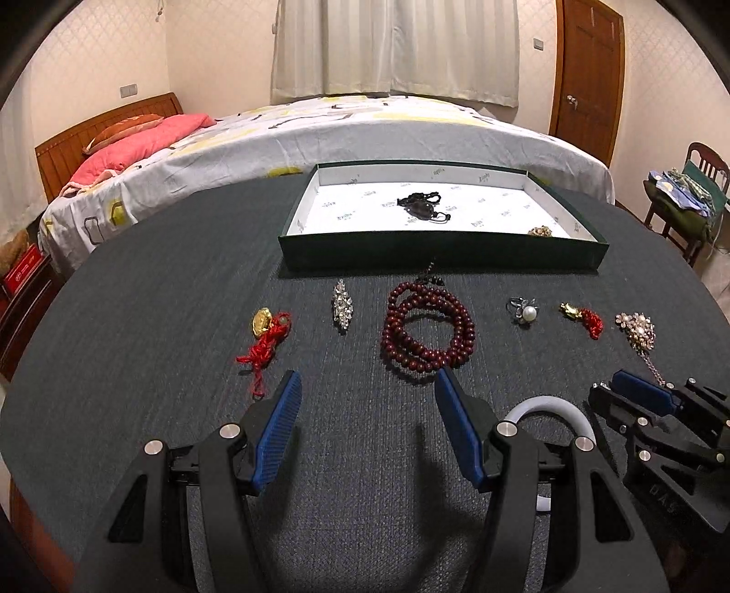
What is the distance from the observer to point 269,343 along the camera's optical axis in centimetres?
17.5

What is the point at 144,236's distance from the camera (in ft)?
1.139

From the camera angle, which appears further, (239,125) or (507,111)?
(507,111)

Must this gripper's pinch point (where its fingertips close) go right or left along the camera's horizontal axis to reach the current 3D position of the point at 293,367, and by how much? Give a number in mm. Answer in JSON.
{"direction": "left", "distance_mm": 48}

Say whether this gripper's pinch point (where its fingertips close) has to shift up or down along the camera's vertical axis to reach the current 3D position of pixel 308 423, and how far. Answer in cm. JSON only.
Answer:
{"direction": "down", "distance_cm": 3.1}

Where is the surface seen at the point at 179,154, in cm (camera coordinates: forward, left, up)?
(52.1, 49.0, 38.9)

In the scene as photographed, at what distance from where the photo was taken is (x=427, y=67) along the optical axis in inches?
50.40

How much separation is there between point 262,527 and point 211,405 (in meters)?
0.083

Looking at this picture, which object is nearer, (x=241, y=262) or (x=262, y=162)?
(x=241, y=262)

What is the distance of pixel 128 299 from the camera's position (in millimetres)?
227

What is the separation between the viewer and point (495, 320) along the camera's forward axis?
192 mm

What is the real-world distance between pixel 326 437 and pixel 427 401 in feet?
0.198

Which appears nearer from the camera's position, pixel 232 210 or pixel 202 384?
pixel 202 384

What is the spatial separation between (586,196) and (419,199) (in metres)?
0.463

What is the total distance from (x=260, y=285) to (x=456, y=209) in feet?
0.797

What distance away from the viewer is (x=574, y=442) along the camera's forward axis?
0.061 meters

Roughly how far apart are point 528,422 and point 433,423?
0.059m

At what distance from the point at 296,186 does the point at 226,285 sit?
268mm

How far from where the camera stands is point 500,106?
1471 mm

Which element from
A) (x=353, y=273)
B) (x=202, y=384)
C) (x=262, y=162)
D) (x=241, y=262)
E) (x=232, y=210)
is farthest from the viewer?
(x=262, y=162)

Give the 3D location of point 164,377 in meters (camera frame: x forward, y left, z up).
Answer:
(0.161, 0.150, -0.053)

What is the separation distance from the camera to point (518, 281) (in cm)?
22.3

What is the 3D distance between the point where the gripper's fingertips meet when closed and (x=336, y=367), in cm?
4.4

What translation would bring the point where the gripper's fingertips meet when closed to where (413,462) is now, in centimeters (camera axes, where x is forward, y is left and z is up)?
(-0.5, -2.3, -4.6)

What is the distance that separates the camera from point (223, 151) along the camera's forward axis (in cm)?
50.6

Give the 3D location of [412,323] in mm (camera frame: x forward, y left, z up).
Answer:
(193, -31, -12)

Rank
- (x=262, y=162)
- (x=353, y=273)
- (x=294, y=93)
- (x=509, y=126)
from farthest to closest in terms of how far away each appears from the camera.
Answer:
(x=294, y=93), (x=509, y=126), (x=262, y=162), (x=353, y=273)
